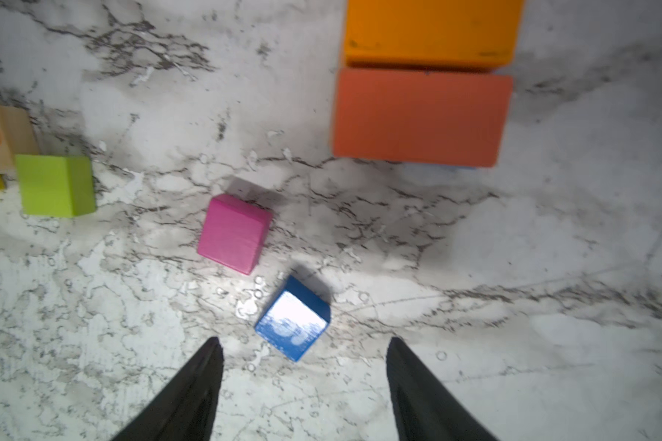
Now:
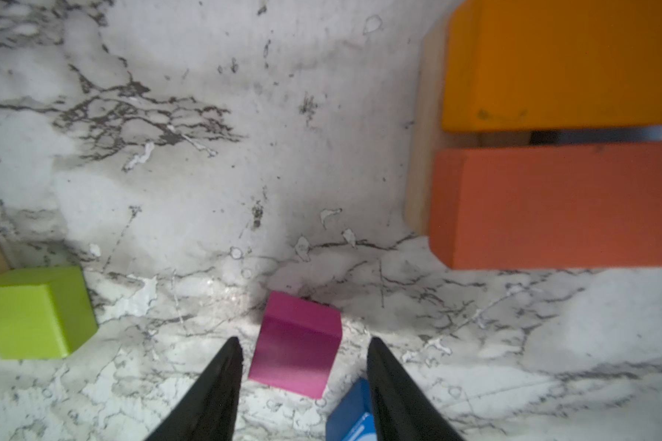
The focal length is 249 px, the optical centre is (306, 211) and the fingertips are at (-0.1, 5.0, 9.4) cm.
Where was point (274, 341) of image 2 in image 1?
[217, 224]
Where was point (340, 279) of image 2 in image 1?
[279, 188]
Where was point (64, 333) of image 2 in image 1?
[72, 202]
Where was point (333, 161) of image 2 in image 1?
[279, 93]
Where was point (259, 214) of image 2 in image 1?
[223, 129]
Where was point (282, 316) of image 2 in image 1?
[228, 203]
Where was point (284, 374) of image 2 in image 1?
[224, 249]
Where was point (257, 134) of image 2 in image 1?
[226, 67]
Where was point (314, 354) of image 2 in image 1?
[246, 236]
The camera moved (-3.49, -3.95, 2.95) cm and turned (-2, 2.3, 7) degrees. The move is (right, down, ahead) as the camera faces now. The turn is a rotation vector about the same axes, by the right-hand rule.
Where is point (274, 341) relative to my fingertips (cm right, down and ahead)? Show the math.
Same point in image 1: (217, 224)
Lens distortion: small
With the camera's turn undone = (217, 224) rotated by (2, -2.3, -7) degrees = (208, 227)
Disparity in y = 227 - 341 = -114 px
Pixels from centre = 227 - 211 = 16 px
Depth = (focal length * move down - pixels from centre * move ahead) / disparity = (249 * (-3.95) - 16 * 2.95) / (-114) = (-983.55 - 47.2) / (-114) = -1030.75 / (-114) = 9.0 cm
Right of the camera: about -1.2 cm
Down from the camera: about 4.4 cm
From the fingertips = (right, down, depth) - fingertips = (-1.2, 4.4, 9.0) - (-0.1, 5.0, 9.4) = (-1.1, -0.6, -0.4) cm
Between the fingers? yes
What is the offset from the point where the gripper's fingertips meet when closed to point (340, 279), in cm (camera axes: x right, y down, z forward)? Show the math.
Same point in image 1: (279, 188)
Lens distortion: small
With the camera's turn undone = (279, 188) rotated by (2, -2.3, -7) degrees = (266, 183)
Disparity in y = 183 - 279 = -96 px
Pixels from centre = 183 - 211 = -28 px
Depth = (focal length * move down - pixels from centre * move ahead) / disparity = (249 * (-3.95) - (-28) * 2.95) / (-96) = (-983.55 - (-82.6)) / (-96) = -900.95 / (-96) = 9.4 cm
Right of the camera: about 1.3 cm
Down from the camera: about 2.4 cm
From the fingertips = (right, down, depth) - fingertips = (1.3, 2.4, 9.4) - (-0.1, 5.0, 9.4) = (1.4, -2.6, 0.0) cm
Between the fingers? no
